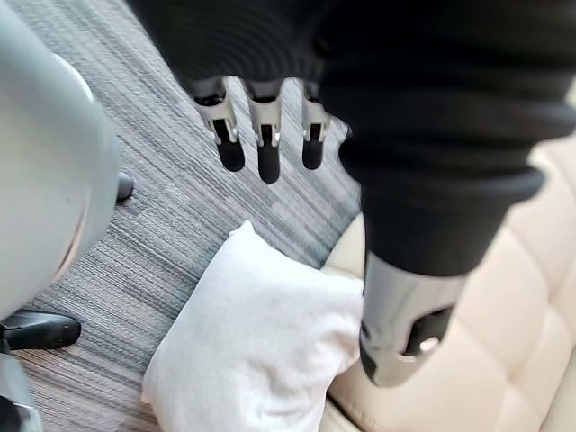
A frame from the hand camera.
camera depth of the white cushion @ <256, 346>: 40 cm.
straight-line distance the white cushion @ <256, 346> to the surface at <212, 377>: 8 cm.
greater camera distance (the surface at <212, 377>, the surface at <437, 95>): The surface at <212, 377>.
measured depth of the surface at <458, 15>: 4 cm.
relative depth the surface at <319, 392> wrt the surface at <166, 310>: -24 cm.
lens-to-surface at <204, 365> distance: 42 cm.
